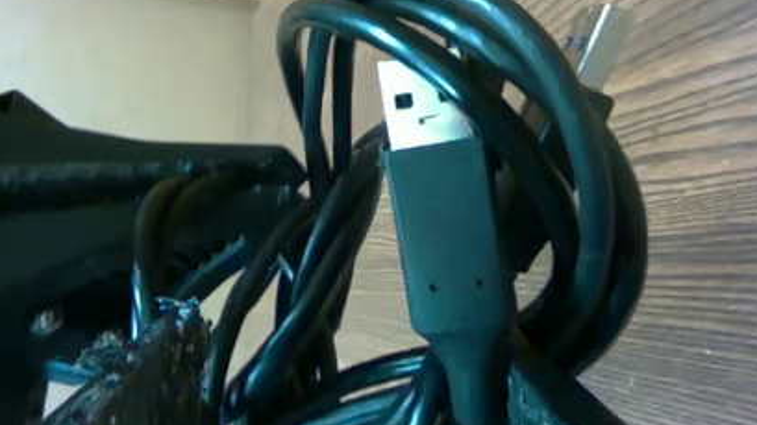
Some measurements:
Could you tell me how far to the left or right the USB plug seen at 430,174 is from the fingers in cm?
1.2 centimetres right

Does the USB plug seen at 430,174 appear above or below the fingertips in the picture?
above

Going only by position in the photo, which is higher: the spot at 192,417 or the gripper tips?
the gripper tips

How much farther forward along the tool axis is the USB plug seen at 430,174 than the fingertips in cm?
0.6 centimetres

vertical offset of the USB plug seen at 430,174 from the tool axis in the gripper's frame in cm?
2.8 centimetres up

